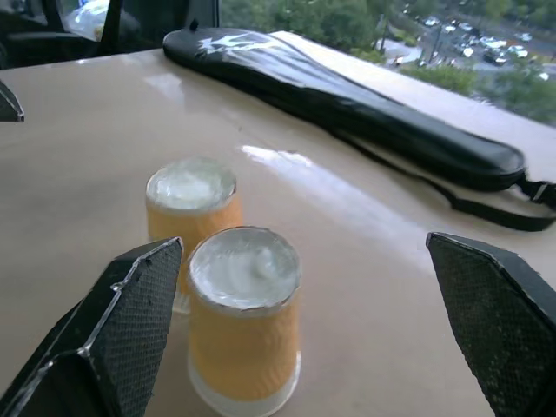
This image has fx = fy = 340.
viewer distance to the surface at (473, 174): 34.7 centimeters
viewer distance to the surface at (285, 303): 15.0 centimeters
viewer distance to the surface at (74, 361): 5.5 centimeters
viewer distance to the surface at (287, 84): 46.0 centimeters
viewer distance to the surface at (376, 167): 38.3 centimeters
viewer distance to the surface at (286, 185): 34.8 centimeters
